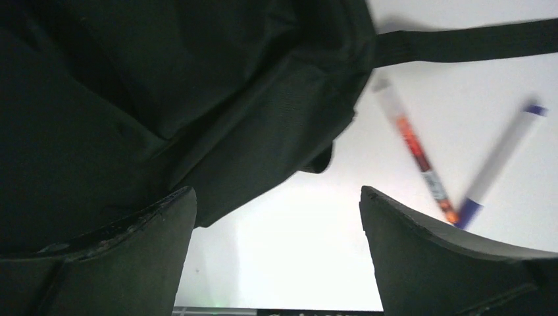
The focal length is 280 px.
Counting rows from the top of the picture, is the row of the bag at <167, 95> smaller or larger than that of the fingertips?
smaller
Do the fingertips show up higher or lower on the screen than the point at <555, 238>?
higher
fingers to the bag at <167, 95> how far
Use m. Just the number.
0.132
